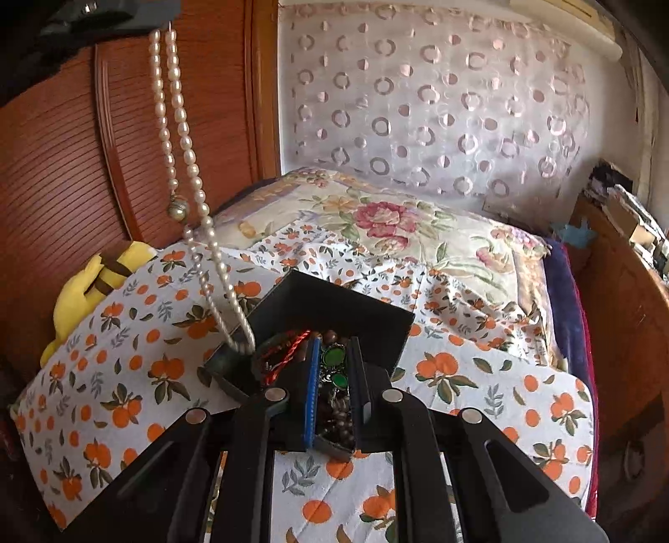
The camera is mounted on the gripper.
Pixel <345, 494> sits 15 cm from the camera.
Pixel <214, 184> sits 97 cm from the camera.
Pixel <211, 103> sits 77 cm from the camera.
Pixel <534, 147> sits 117 cm from the camera.
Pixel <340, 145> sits 184 cm from the camera.
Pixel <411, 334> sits 26 cm from the camera.
